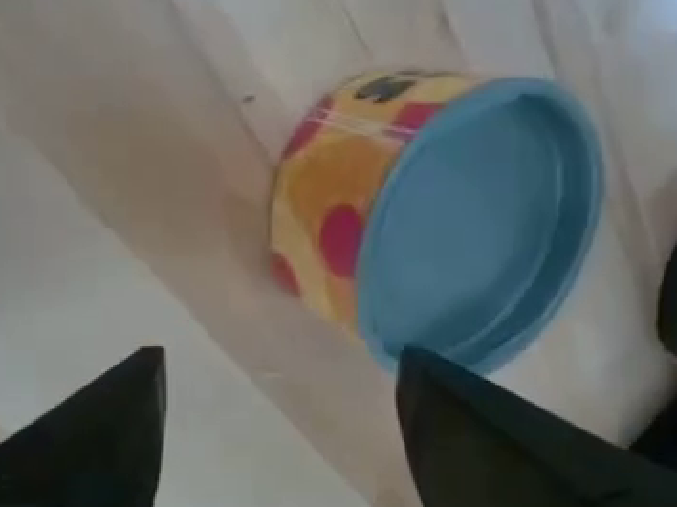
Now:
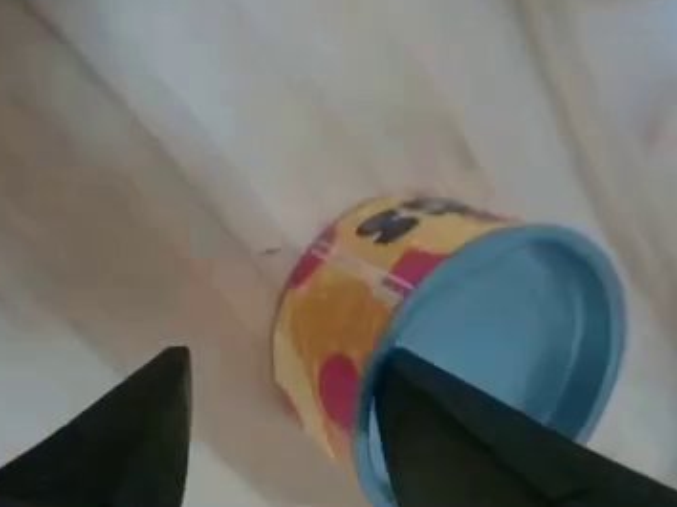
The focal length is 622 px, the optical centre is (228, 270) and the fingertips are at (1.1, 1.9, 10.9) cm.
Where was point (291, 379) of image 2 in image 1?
[289, 243]
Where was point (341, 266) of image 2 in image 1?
[340, 126]
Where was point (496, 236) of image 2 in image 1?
[487, 87]
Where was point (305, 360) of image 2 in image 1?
[303, 220]
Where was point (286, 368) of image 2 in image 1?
[284, 232]
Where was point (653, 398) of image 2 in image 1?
[604, 297]
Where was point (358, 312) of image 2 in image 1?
[360, 163]
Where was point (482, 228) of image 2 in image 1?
[475, 82]
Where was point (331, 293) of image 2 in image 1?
[331, 152]
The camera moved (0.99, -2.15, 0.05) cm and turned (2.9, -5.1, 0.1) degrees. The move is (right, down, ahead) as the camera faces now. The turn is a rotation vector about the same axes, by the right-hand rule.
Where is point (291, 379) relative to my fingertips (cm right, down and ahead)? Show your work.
In image 1: (289, 243)
Lens distortion: small
Corrected for the turn = (289, 243) rotated by (-2.9, 5.1, -0.1) degrees = (345, 274)
Disparity in y = 274 − 379 = -105 px
Pixels from centre = 274 − 270 = 4 px
Depth = (focal length × move down − pixels from centre × move ahead) ÷ disparity = (622 × (-2.15) − 4 × 0.05) ÷ (-105) = (-1337.3 − 0.2) ÷ (-105) = -1337.5 ÷ (-105) = 12.7 cm
Right of the camera = (x − centre x) × depth ÷ focal length = (291 − 228) × 12.7 ÷ 622 = 1.3 cm
Down from the camera = (y − centre y) × depth ÷ focal length = (379 − 270) × 12.7 ÷ 622 = 2.2 cm
Offset = (right, down, depth) − fingertips = (1.3, 2.2, 12.7) − (1.1, 1.9, 10.9) = (0.2, 0.3, 1.8) cm
Between the fingers? no
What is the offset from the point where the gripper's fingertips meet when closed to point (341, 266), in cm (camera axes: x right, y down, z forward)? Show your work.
In image 1: (340, 126)
Lens distortion: small
Corrected for the turn = (340, 126) rotated by (-2.9, 5.1, -0.1) degrees = (397, 156)
Disparity in y = 156 − 266 = -110 px
Pixels from centre = 156 − 270 = -114 px
Depth = (focal length × move down − pixels from centre × move ahead) ÷ disparity = (622 × (-2.15) − (-114) × 0.05) ÷ (-110) = (-1337.3 − (-5.7)) ÷ (-110) = -1331.6 ÷ (-110) = 12.1 cm
Right of the camera = (x − centre x) × depth ÷ focal length = (341 − 228) × 12.1 ÷ 622 = 2.2 cm
Down from the camera = (y − centre y) × depth ÷ focal length = (266 − 270) × 12.1 ÷ 622 = -0.1 cm
Offset = (right, down, depth) − fingertips = (2.2, -0.1, 12.1) − (1.1, 1.9, 10.9) = (1.1, -2.0, 1.2) cm
Between the fingers? no
